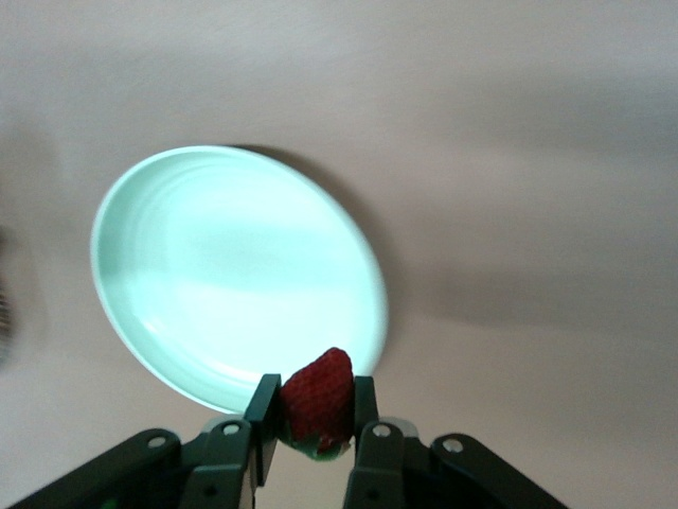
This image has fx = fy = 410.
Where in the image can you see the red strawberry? (319, 396)
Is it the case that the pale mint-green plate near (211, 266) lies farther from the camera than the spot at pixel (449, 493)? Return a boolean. True
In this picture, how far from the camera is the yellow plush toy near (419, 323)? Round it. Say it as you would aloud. No yellow plush toy in view
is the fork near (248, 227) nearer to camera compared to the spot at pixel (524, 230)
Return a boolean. Fork not found
